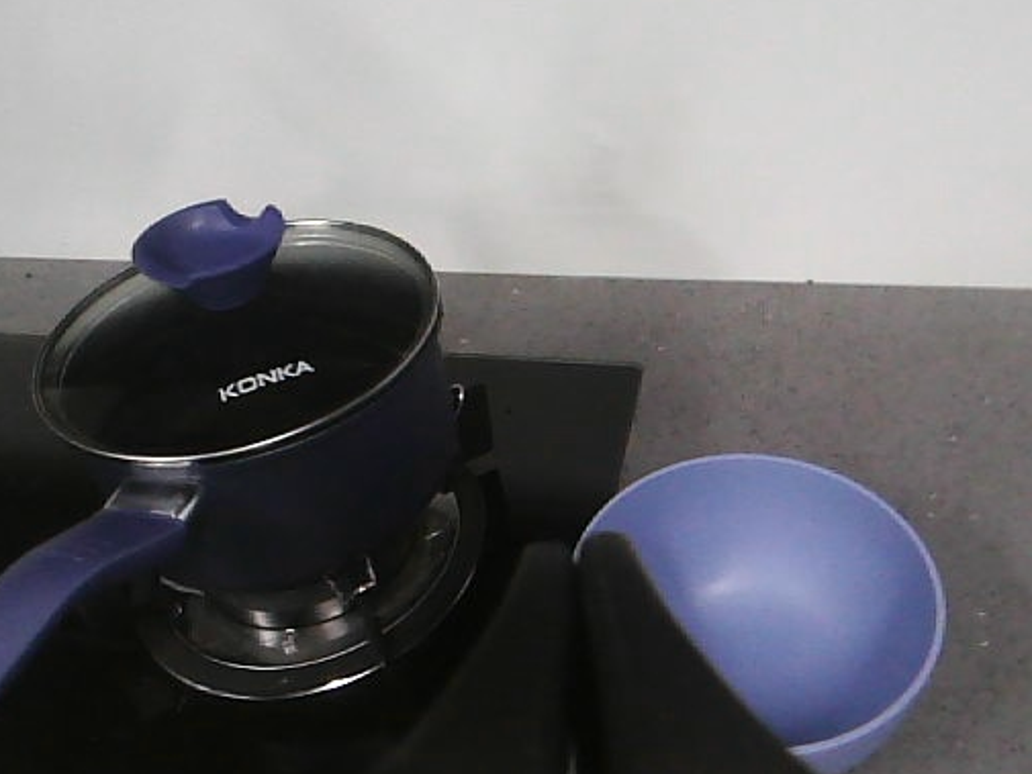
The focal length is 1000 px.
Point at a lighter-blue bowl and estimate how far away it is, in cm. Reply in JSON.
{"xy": [771, 595], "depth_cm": 46.7}
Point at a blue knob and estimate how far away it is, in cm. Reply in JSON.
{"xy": [211, 252], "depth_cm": 40.7}
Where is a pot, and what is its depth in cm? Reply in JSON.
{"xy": [313, 464], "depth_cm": 39.2}
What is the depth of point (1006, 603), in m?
0.469
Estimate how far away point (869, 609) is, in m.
0.428
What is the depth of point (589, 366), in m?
0.628
